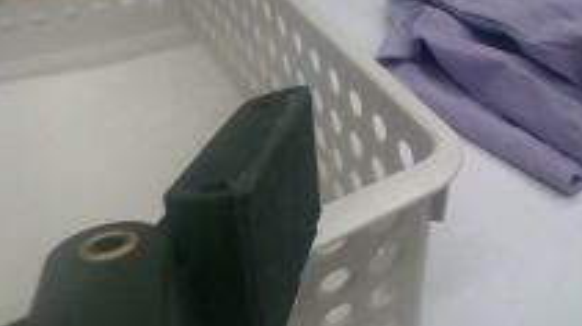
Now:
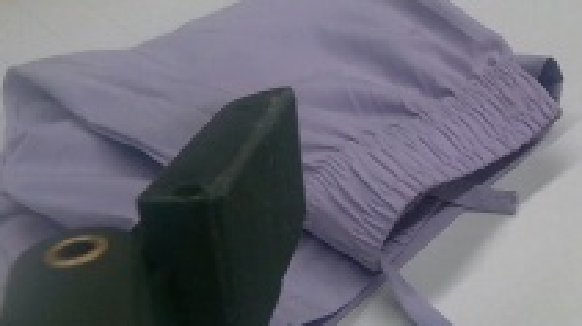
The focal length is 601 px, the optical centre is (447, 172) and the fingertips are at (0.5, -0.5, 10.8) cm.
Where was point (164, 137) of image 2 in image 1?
[518, 20]
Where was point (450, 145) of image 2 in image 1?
out of view
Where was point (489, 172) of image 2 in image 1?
out of view
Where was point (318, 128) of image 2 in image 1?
out of view
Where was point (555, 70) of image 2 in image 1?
out of view
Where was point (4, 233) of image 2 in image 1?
[405, 70]
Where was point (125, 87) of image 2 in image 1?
out of view
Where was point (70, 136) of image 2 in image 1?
[444, 17]
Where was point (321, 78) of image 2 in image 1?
out of view
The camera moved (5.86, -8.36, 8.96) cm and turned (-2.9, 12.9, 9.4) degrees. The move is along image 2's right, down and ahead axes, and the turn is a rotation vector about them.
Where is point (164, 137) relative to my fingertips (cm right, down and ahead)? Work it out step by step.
Same point in image 1: (518, 20)
Lens distortion: small
With the camera's turn undone = (518, 20) rotated by (2.9, -12.9, -9.4) degrees = (354, -12)
Parallax in x = 354 − 164 = 190 px
Pixels from centre = 354 − 447 = -93 px
Depth = (focal length × move right − pixels from centre × move ahead) ÷ parallax = (601 × 5.86 − (-93) × 8.96) ÷ 190 = (3521.86 − (-833.28)) ÷ 190 = 4355.14 ÷ 190 = 22.9 cm
Right of the camera = (x − centre x) × depth ÷ focal length = (164 − 447) × 22.9 ÷ 601 = -10.8 cm
Down from the camera = (y − centre y) × depth ÷ focal length = (137 − 172) × 22.9 ÷ 601 = -1.3 cm
From the fingertips = (right, down, depth) − fingertips = (-10.8, -1.3, 22.9) − (0.5, -0.5, 10.8) = (-11.3, -0.8, 12.1) cm
Would the fingertips close on that exact spot? no
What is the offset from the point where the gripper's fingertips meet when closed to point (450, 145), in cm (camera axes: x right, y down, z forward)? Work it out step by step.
Same point in image 1: out of view, so can't triangulate
Depth by eye ≈ 24.2 cm
Right of the camera = (x − centre x) × depth ÷ focal length = (450 − 447) × 24.2 ÷ 601 = 0.1 cm
Down from the camera = (y − centre y) × depth ÷ focal length = (145 − 172) × 24.2 ÷ 601 = -1.1 cm
From the fingertips = (right, down, depth) − fingertips = (0.1, -1.1, 24.2) − (0.5, -0.5, 10.8) = (-0.4, -0.6, 13.4) cm
Would the fingertips close on that exact spot? no
